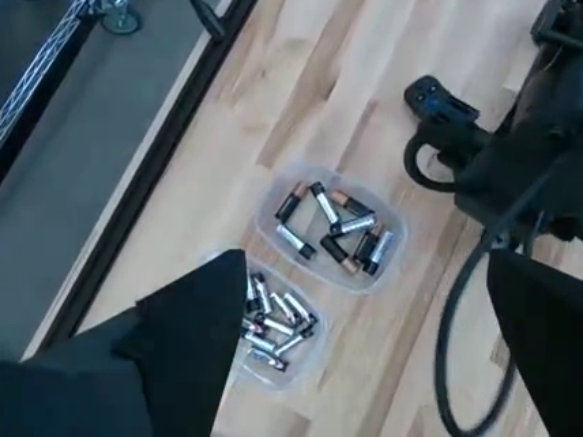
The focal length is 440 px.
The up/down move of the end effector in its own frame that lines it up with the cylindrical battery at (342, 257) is 171 mm down.
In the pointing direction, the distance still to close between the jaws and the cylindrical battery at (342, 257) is 331 mm.
